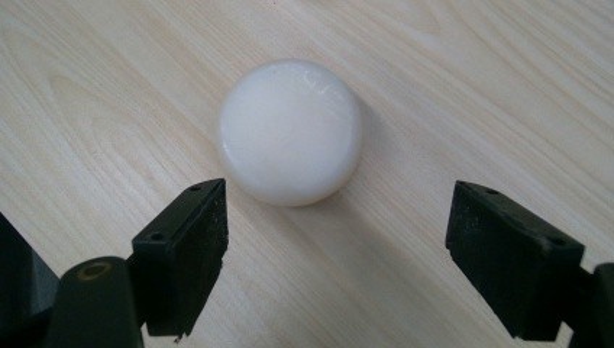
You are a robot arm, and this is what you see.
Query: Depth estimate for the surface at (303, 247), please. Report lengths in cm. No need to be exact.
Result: 16 centimeters
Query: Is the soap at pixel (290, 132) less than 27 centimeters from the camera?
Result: yes
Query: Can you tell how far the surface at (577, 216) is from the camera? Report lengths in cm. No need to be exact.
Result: 16 centimeters
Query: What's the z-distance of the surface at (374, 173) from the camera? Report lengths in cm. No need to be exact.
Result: 16 centimeters
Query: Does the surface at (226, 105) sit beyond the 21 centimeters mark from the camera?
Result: no
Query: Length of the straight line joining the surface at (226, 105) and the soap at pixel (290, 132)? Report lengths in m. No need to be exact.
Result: 0.03 meters
